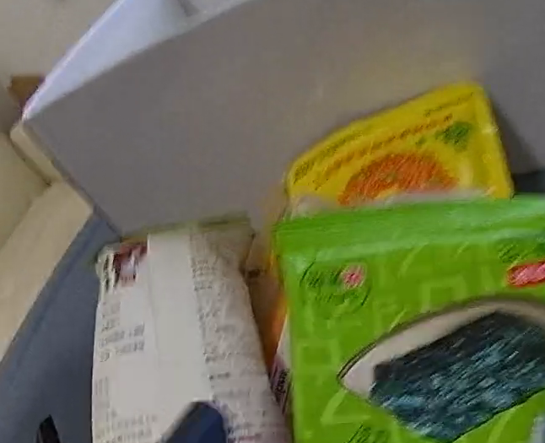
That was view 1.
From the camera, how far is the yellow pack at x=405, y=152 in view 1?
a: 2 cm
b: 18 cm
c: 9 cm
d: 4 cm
b: 18 cm
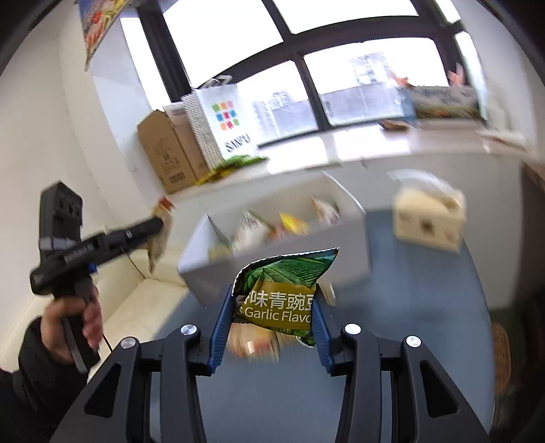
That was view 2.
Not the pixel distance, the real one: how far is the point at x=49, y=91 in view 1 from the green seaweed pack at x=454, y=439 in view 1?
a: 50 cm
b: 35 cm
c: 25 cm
c: 25 cm
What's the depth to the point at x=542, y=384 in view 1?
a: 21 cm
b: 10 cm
b: 10 cm
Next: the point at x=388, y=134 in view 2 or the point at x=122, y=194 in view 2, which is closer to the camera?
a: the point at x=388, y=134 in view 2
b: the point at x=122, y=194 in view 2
a: the point at x=388, y=134 in view 2
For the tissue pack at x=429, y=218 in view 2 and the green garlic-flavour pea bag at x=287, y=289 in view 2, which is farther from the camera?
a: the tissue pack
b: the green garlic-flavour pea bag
a: the tissue pack
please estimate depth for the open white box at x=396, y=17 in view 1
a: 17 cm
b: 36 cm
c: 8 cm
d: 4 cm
a: 17 cm
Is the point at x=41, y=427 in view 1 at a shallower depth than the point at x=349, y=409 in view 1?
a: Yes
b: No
b: No
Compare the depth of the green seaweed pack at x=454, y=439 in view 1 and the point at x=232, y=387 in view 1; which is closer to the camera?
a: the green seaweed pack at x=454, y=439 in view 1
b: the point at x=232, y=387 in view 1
a: the green seaweed pack at x=454, y=439 in view 1
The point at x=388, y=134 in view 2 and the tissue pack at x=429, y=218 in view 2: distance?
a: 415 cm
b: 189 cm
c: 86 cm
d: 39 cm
d: 39 cm
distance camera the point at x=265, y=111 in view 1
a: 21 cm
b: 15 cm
a: 21 cm
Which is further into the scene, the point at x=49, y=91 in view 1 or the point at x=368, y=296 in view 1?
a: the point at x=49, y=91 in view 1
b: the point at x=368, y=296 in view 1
a: the point at x=49, y=91 in view 1
